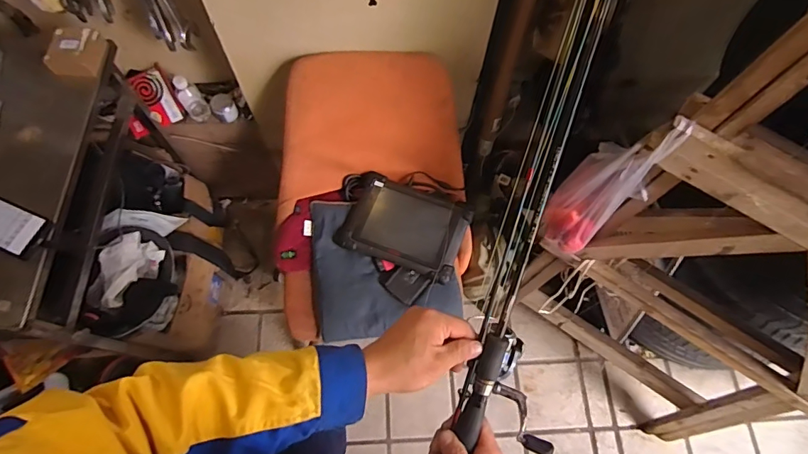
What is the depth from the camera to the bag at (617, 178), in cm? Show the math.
Edge pixels: (543, 246), (684, 116)
Actual span parallel to the image plane ≈ 35.8 cm
Span in the image = sqrt((684 - 543)^2 + (246 - 116)^2) = 192 px
Focal length ≈ 460 px
Depth = focal length * actual span / span in the image = 460 * 35.8 / 192 = 85.8 cm
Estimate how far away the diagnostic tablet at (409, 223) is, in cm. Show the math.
Edge pixels: (348, 188), (468, 228)
Actual span parallel to the image plane ≈ 32.0 cm
Span in the image = sqrt((468 - 348)^2 + (228 - 188)^2) = 126 px
Depth = focal length * actual span / span in the image = 460 * 32.0 / 126 = 116.8 cm
